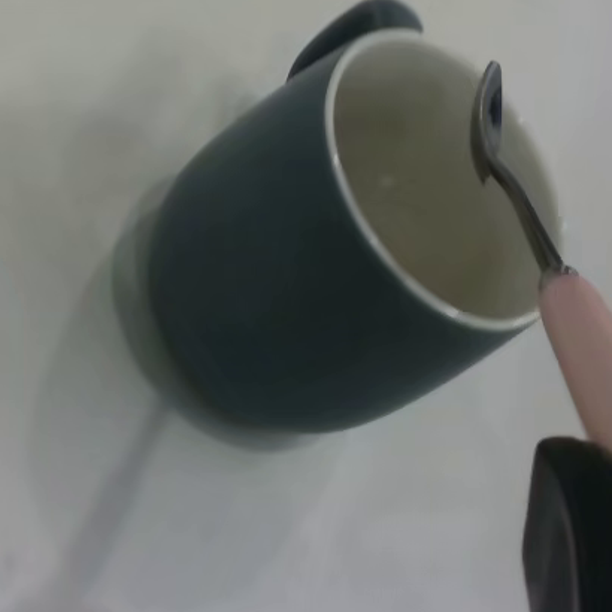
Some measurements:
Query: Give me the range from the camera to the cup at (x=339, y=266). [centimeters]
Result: roughly 20.5 cm
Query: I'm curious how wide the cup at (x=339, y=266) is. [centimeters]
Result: roughly 10.1 cm
